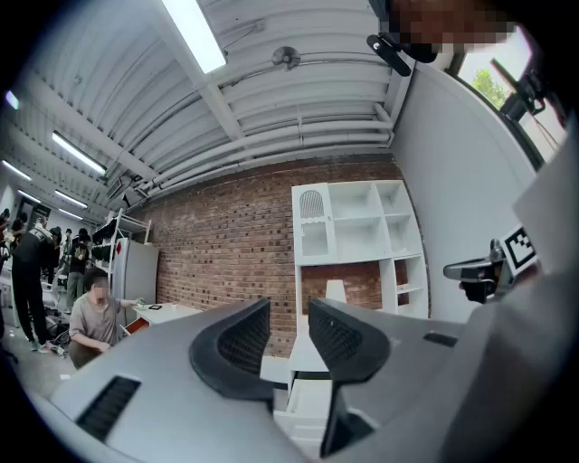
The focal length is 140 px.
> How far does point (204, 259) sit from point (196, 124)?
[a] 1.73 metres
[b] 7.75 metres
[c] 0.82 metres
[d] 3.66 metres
a
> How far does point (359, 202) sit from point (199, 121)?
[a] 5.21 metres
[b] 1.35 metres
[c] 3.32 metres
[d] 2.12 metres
d
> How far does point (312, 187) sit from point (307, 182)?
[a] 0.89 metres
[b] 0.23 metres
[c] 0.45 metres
c
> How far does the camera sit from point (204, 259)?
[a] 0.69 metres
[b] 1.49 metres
b
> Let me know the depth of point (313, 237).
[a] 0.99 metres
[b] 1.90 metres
a
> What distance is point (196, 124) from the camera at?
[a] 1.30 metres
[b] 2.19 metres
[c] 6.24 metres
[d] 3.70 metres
a
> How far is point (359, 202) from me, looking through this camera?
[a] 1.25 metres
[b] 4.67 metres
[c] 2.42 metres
a
